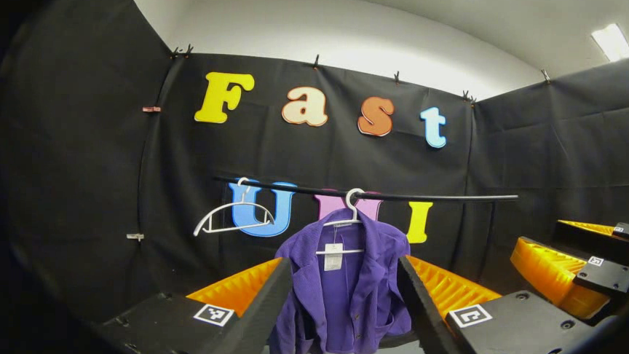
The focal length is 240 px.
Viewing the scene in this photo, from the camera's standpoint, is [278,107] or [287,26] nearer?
[278,107]

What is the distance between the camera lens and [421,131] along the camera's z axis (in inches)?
47.97

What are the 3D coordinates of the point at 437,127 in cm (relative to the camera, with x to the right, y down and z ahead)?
(72.8, -32.2, 121.8)

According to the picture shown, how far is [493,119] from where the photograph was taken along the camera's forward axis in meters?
1.051

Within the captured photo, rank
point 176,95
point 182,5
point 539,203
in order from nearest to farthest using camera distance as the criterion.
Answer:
point 539,203
point 176,95
point 182,5

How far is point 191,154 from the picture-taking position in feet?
3.511

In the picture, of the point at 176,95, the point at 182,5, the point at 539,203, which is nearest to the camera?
the point at 539,203

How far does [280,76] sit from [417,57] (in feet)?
4.226

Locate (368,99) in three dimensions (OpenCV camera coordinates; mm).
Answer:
(298, -491, 1206)

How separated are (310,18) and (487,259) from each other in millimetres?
2444

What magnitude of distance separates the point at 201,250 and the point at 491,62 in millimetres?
2980

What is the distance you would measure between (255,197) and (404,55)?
1.728 metres

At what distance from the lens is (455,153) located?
1.230 m

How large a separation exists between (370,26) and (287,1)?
0.880 meters

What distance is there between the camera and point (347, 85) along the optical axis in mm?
1204

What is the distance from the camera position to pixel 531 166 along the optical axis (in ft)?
2.487

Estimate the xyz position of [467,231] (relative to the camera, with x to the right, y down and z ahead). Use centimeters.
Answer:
(89.6, 40.4, 115.2)

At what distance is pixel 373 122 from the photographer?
1.191 m

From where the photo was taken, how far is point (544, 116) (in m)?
0.739

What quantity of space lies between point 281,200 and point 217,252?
459mm

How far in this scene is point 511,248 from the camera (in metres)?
0.771

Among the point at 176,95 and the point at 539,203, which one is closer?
the point at 539,203
